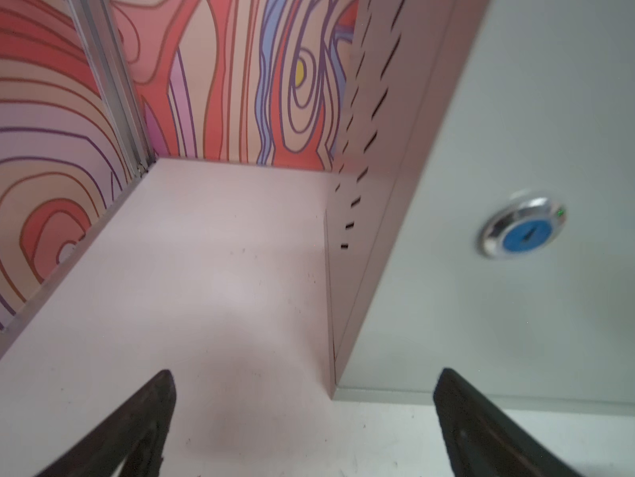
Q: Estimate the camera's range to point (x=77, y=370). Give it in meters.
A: About 0.204 m.
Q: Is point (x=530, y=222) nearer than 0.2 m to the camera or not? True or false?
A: True.
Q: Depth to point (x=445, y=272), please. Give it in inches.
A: About 4.6 in.
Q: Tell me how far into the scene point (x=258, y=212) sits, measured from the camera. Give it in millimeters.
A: About 362 mm.
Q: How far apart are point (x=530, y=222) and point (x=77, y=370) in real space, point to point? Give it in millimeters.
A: About 305 mm.
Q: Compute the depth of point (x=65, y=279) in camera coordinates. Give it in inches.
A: About 10.1 in.
